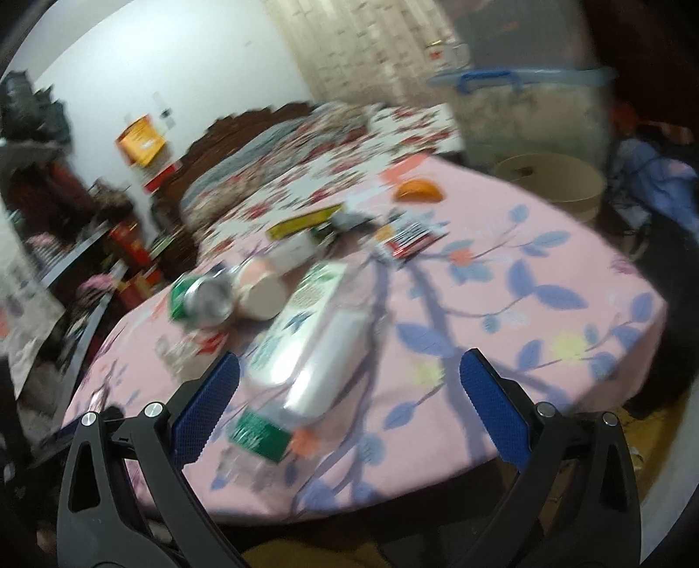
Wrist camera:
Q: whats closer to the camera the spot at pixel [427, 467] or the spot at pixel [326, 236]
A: the spot at pixel [427, 467]
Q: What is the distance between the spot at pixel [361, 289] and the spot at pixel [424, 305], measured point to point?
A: 3.1 inches
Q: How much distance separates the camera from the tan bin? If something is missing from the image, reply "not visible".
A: 15.9 inches
